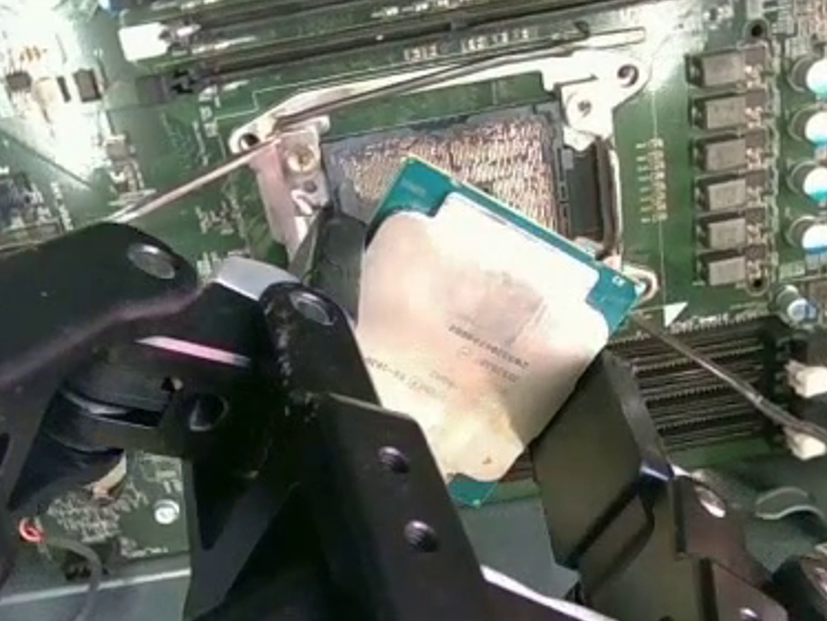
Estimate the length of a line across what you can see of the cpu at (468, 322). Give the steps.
True span ≈ 4.3 cm
Edge pixels: (367, 241), (563, 399)
Span in pixels = √((563 - 367)² + (399 - 241)²) = 252 px
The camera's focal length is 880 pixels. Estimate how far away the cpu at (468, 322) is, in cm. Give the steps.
Depth = focal length × true span / span in pixels = 880 × 4.3 / 252 = 15.0 cm
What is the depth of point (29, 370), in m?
0.081
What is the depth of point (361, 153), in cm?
21.8
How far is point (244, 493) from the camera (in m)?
0.099
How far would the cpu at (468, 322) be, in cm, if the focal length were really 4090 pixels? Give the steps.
Depth = focal length × true span / span in pixels = 4090 × 4.3 / 252 = 69.8 cm
